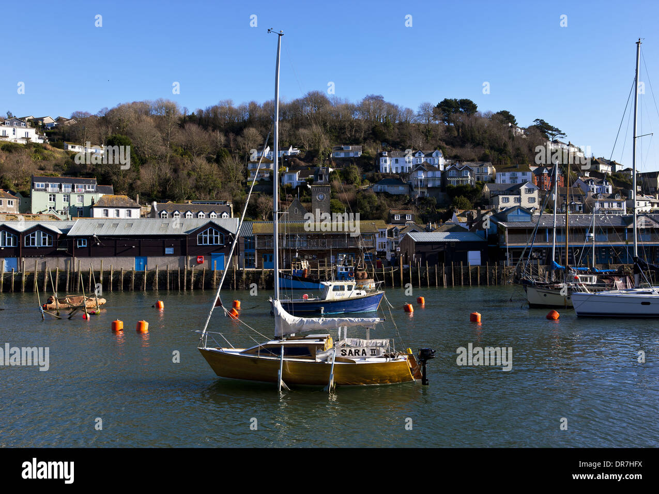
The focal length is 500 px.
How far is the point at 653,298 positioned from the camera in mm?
34019

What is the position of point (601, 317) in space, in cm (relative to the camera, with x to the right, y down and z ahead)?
(1960, 508, 3553)

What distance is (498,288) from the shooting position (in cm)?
5897

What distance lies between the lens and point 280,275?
56.0m

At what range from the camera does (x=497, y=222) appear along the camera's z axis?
7120 cm

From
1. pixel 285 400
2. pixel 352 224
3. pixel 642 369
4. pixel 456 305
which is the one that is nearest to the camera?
pixel 285 400

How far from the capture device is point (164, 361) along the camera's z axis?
24.3 metres

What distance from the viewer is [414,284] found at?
62.9m

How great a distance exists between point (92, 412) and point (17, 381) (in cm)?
637

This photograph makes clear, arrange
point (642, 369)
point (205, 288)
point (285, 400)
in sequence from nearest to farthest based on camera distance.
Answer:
point (285, 400) < point (642, 369) < point (205, 288)

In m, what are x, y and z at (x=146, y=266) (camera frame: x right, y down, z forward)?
(-24.53, 2.60, 66.49)

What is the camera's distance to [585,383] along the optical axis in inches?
785

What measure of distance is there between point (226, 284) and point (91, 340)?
3249 cm

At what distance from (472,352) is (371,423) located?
1128cm

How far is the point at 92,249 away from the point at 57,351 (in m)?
42.7

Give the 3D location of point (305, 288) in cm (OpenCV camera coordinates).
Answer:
(-278, 472, 5679)

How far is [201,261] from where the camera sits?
67.1 meters

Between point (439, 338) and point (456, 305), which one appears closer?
point (439, 338)

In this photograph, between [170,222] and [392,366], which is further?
[170,222]

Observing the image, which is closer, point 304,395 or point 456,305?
point 304,395

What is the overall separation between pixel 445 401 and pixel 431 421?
2052 millimetres

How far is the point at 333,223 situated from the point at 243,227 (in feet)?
44.6
